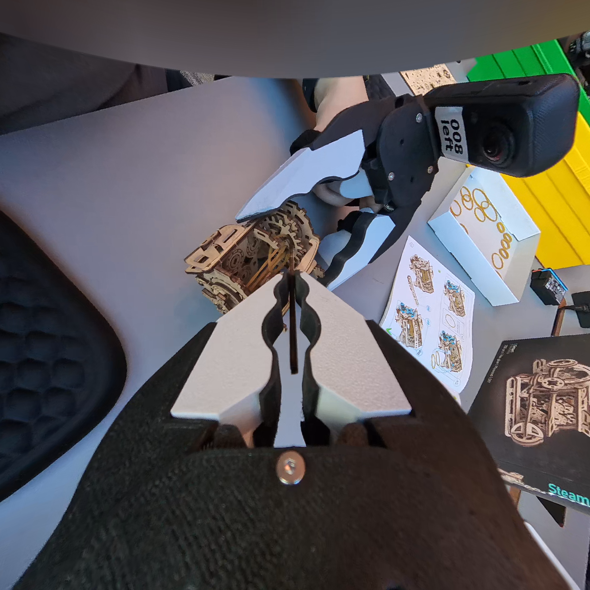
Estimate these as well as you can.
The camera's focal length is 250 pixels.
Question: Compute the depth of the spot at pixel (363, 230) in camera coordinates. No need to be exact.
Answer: ~20 centimeters

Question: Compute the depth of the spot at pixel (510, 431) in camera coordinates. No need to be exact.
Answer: ~25 centimeters

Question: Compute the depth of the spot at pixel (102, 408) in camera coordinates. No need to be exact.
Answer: ~15 centimeters

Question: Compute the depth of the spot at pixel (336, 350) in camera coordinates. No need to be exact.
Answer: ~8 centimeters

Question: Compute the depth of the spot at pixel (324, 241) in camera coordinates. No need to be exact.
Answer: ~24 centimeters

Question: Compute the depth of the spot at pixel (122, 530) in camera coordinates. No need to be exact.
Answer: ~4 centimeters

